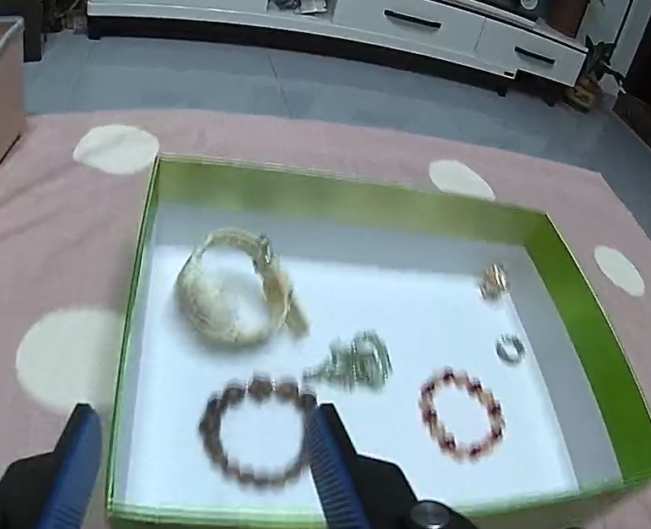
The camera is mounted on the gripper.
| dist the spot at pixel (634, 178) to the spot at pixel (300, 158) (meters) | 2.126 |
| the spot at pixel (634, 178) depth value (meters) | 1.996 |
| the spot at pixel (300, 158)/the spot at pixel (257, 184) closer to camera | spot at pixel (257, 184) |
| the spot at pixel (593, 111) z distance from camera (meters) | 2.463 |
